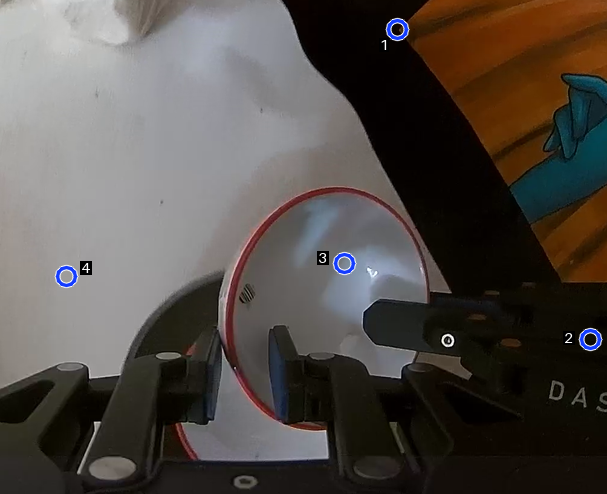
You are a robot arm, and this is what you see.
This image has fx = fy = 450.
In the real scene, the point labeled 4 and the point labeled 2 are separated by 23.8 cm, point to point.
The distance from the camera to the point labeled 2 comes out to 12.1 cm.
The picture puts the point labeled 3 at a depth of 18.2 cm.
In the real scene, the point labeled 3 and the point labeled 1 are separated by 48.0 cm, point to point.
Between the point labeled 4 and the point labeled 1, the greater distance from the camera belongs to the point labeled 1.
